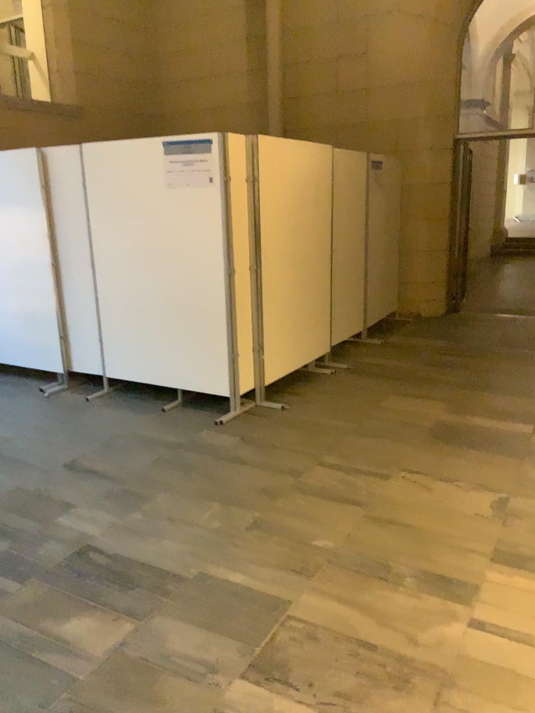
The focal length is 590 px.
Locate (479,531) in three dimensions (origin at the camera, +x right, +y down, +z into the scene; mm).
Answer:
(967, 833, 2686)

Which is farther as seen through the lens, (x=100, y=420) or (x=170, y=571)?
(x=100, y=420)

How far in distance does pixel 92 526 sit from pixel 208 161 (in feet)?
7.86

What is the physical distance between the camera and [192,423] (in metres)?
4.11

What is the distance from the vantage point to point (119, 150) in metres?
4.23

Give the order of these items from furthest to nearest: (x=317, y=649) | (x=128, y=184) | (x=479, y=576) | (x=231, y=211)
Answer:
(x=128, y=184)
(x=231, y=211)
(x=479, y=576)
(x=317, y=649)

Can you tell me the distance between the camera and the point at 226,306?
4090 mm

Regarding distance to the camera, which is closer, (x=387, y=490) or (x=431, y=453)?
(x=387, y=490)

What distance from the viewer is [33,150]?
471 cm

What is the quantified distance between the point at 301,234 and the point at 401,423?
1.74m

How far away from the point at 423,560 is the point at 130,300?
2.92m

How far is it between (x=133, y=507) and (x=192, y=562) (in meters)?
0.62

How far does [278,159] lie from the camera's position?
436cm

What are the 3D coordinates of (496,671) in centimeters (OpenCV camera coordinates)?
(74, 104, 191)

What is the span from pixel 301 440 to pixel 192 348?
111cm

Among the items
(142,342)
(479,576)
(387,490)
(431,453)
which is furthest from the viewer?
(142,342)

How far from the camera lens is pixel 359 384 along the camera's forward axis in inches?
189

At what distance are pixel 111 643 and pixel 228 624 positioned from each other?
414 mm

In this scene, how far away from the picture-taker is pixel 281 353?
470 centimetres

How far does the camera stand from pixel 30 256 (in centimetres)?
491

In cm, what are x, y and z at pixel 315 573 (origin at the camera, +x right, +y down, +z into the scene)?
(20, 92, 242)

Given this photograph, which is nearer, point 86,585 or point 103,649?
point 103,649

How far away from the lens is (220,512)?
116 inches
